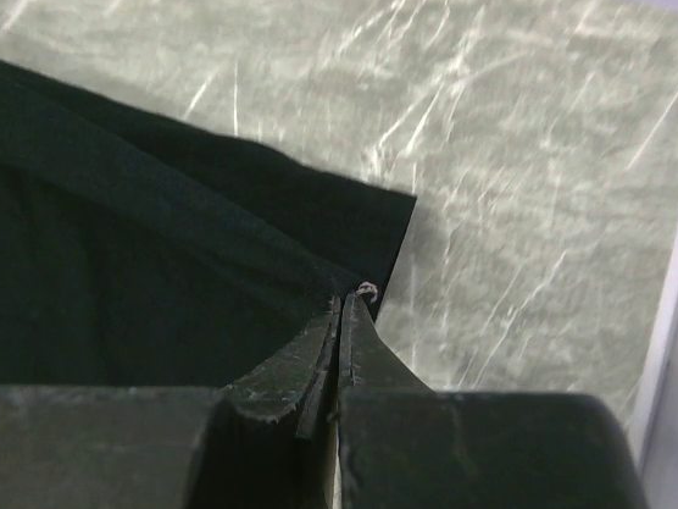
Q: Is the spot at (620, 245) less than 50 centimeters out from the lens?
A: Yes
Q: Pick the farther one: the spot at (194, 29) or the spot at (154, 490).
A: spot at (194, 29)
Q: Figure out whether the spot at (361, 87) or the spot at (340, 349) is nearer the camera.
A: spot at (340, 349)
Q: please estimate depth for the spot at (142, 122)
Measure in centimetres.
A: 24.1
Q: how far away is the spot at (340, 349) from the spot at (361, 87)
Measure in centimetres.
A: 17.3
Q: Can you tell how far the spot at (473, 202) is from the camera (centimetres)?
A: 22.6
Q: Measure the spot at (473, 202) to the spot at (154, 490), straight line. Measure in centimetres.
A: 21.3
